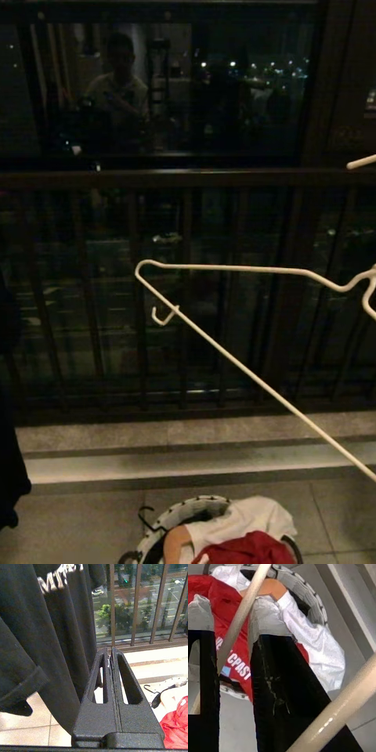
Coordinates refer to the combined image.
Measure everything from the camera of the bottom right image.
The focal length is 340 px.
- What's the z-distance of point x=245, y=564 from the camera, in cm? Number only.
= 90.0
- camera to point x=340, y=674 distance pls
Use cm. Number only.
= 90.4
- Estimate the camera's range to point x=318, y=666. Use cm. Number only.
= 87.8
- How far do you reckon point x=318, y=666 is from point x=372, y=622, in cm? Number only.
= 39.9
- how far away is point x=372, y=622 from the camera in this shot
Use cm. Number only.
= 119.6
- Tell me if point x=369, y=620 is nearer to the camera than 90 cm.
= no
